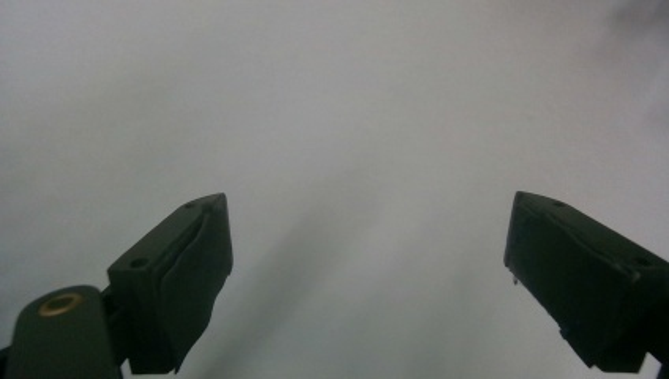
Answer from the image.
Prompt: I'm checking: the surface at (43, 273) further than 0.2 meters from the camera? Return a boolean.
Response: False

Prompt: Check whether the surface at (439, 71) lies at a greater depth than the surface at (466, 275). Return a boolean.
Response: True

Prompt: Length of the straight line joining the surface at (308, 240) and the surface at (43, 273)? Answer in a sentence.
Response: I get 0.104 meters.

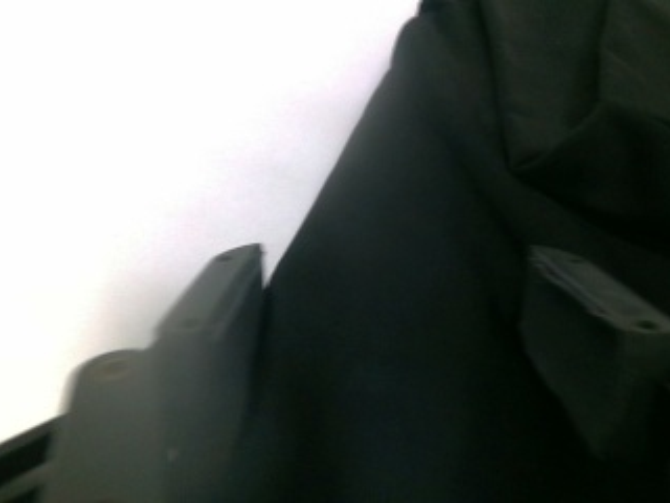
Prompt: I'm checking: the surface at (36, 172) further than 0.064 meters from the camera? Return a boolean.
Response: True

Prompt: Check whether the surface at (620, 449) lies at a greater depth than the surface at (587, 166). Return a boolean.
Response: False

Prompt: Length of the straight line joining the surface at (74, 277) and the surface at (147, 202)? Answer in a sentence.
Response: I get 0.027 meters.

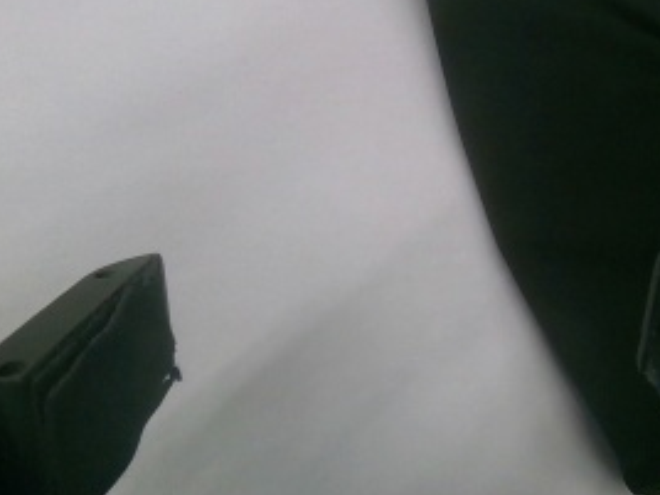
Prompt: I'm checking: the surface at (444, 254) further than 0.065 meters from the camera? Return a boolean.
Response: True

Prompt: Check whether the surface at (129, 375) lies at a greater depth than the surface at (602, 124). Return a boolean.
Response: False

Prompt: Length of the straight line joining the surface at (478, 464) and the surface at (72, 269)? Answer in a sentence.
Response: I get 0.119 meters.

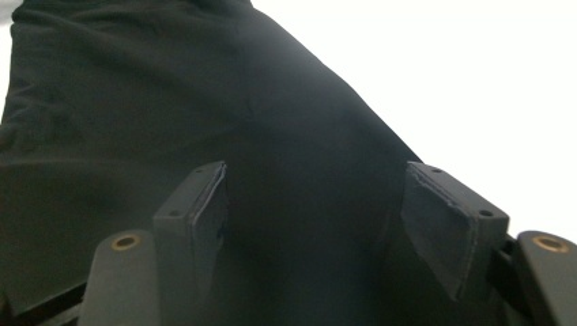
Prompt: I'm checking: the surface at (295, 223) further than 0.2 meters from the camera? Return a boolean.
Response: False

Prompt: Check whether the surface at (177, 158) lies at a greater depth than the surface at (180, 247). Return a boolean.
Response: True

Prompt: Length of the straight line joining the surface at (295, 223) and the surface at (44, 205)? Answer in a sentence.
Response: I get 0.141 meters.

